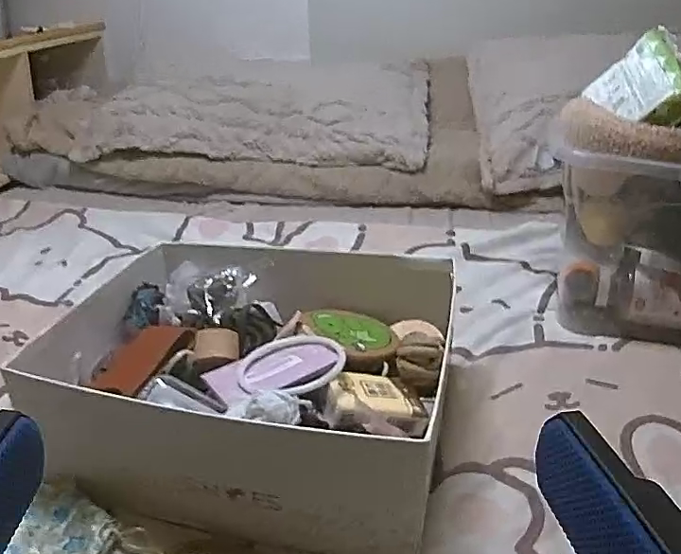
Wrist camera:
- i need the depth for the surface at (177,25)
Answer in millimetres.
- That's 1341 mm.
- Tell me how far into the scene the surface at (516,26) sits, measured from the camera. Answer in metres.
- Roughly 1.209 m from the viewpoint.
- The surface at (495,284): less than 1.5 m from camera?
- yes
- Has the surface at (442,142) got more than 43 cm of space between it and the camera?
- yes
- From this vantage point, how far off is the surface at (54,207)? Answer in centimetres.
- Close to 94.6 cm.
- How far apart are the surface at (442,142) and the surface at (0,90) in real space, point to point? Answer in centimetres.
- About 96.3 cm, straight-line.
